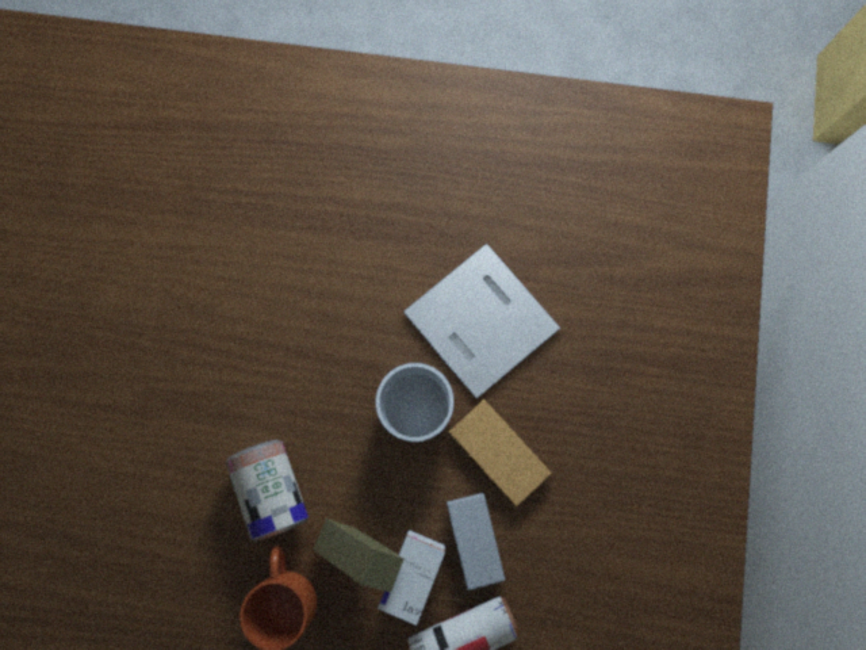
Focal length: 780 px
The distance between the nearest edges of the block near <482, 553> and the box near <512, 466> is 2.1 cm.
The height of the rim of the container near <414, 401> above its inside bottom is 7.7 cm.
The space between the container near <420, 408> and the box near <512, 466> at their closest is 0.9 cm.
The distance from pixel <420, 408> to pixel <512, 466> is 14.3 cm.
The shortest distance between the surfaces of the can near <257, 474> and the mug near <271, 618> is 1.3 cm.
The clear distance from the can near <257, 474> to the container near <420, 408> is 13.0 cm.
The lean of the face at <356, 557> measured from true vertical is 39 deg.
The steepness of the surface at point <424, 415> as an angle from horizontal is 0 deg.
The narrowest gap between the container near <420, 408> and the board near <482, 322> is 2.2 cm.
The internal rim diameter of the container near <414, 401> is 8.8 cm.
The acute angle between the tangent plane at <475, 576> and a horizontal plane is 0 deg.
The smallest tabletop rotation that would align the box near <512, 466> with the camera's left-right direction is 48 deg.
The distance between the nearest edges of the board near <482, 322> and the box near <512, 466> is 0.8 cm.
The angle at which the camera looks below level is 80 deg.
